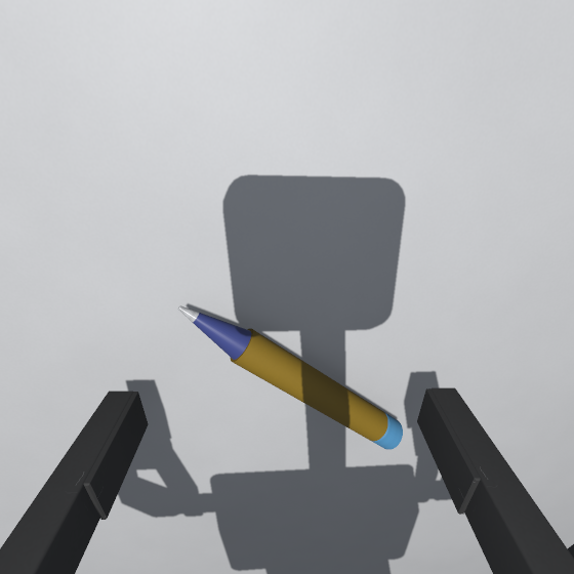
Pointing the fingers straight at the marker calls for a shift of 0.6 centimeters right and 1.0 centimeters up.
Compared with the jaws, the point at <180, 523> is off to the left.
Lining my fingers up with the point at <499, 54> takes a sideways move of 5.5 centimeters right.
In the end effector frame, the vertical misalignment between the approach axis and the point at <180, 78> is 9.7 centimeters up.
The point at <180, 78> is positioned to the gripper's left.
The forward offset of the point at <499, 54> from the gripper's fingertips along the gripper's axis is 1.8 centimeters.
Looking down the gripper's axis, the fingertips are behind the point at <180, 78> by 1.4 centimeters.
